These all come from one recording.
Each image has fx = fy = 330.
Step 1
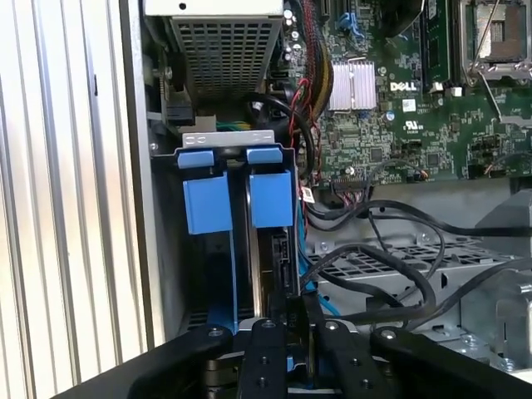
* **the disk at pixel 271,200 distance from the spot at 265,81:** 7 inches
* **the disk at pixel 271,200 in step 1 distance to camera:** 6 inches
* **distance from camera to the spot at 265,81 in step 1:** 12 inches
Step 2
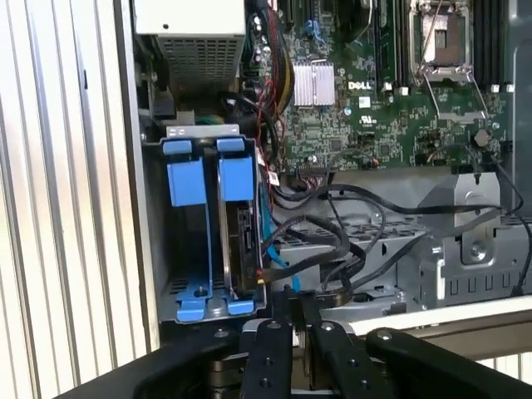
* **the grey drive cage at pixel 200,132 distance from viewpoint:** 8 inches
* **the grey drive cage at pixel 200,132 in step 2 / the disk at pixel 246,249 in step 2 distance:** 3 inches
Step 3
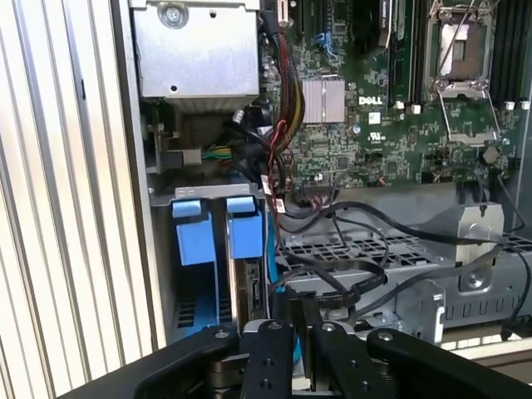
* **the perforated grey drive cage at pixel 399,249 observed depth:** 13 inches
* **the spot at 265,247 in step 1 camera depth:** 7 inches
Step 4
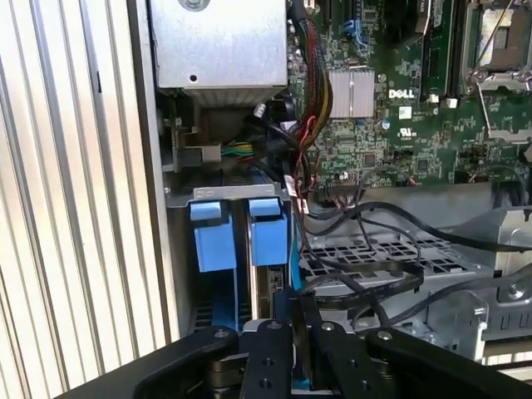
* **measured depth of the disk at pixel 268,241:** 7 inches
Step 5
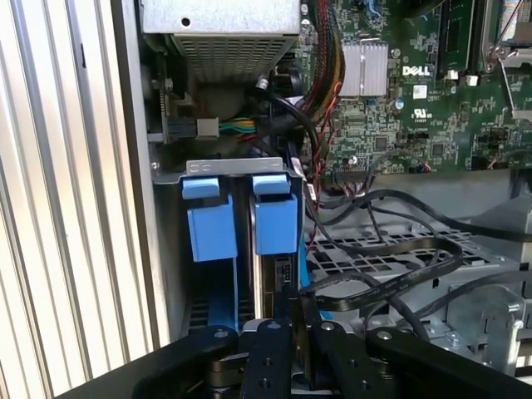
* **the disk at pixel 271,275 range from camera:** 7 inches
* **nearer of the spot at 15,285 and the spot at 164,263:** the spot at 164,263
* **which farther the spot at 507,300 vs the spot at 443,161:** the spot at 443,161
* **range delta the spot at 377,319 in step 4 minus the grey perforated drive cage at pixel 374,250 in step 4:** -2 inches
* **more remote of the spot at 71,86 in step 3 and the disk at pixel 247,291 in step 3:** the spot at 71,86 in step 3
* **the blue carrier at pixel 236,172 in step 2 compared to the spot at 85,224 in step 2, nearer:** the blue carrier at pixel 236,172 in step 2
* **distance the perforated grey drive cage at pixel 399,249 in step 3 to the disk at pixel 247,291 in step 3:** 8 inches
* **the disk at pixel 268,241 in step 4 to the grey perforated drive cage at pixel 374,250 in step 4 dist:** 7 inches
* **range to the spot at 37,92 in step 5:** 10 inches
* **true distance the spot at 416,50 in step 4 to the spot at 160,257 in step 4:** 12 inches
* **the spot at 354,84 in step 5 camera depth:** 11 inches
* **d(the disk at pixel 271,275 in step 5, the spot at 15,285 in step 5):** 10 inches
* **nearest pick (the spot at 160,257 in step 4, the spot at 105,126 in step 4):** the spot at 160,257 in step 4
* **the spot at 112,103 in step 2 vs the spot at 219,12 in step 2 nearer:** the spot at 219,12 in step 2
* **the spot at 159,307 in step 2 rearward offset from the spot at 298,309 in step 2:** 2 inches
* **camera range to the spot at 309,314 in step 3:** 5 inches
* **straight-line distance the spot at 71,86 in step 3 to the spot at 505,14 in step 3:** 18 inches
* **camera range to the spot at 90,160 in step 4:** 12 inches
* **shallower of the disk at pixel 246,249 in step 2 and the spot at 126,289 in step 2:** the disk at pixel 246,249 in step 2
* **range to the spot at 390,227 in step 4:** 14 inches
